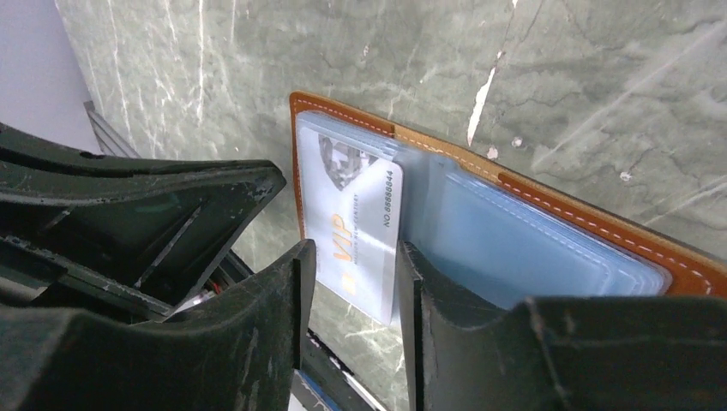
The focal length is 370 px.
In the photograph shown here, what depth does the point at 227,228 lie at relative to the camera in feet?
0.578

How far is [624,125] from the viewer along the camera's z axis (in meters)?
0.089

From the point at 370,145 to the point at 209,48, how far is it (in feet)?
0.450

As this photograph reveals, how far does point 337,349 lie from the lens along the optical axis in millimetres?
257

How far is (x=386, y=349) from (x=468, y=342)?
17.6 cm

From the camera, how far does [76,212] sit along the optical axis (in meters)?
0.134

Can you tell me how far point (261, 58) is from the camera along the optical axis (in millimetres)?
181

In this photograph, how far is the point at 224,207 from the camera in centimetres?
17.1

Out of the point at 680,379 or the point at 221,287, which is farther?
the point at 221,287

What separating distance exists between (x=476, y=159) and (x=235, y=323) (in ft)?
0.282

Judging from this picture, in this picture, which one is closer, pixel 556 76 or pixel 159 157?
pixel 556 76

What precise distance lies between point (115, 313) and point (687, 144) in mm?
199

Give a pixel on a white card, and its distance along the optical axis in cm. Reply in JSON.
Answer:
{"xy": [355, 214], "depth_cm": 15.6}

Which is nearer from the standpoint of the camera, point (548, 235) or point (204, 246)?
point (548, 235)

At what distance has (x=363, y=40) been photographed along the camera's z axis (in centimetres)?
13.4

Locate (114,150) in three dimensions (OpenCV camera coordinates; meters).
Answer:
(-0.340, -0.071, 0.489)

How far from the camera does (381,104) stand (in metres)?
0.140

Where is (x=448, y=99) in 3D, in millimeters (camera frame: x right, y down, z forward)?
(25, -34, 120)
